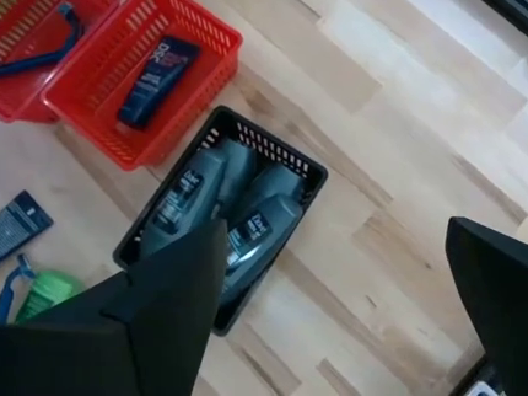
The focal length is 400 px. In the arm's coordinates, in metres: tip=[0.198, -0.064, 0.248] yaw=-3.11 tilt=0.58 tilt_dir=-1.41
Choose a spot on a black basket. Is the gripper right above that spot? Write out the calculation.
Black basket: pixel (298, 169)
Where the gripper would land: (345, 254)
Gap right in the image: about -0.039 m
Gap up in the image: about 0.071 m
Image right, in the arm's axes = (cos(yaw), sin(yaw)) = (cos(-3.11), sin(-3.11)) = (-1.000, -0.032)
Image up, in the arm's axes = (-sin(yaw), cos(yaw)) = (0.032, -1.000)
Move = gap right * image right + gap up * image up = -0.039 * (-1.000, -0.032) + 0.071 * (0.032, -1.000) = (0.041, -0.070) m
New position = tip + move = (0.198, -0.064) + (0.041, -0.070) = (0.239, -0.134) m
Length of the move = sqrt(0.041^2 + (-0.070)^2) = 0.081 m
Lined up (within 0.02 m)? 0.081 >= 0.02, so no
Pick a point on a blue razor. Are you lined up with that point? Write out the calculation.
Blue razor: pixel (43, 60)
Where the gripper would land: (345, 254)
Gap right in the image: about -0.299 m
Gap up in the image: about 0.191 m
Image right, in the arm's axes = (cos(yaw), sin(yaw)) = (cos(-3.11), sin(-3.11)) = (-1.000, -0.032)
Image up, in the arm's axes = (-sin(yaw), cos(yaw)) = (0.032, -1.000)
Move = gap right * image right + gap up * image up = -0.299 * (-1.000, -0.032) + 0.191 * (0.032, -1.000) = (0.305, -0.181) m
New position = tip + move = (0.198, -0.064) + (0.305, -0.181) = (0.503, -0.245) m
Length of the move = sqrt(0.305^2 + (-0.181)^2) = 0.355 m
Lined up (within 0.02 m)? 0.355 >= 0.02, so no
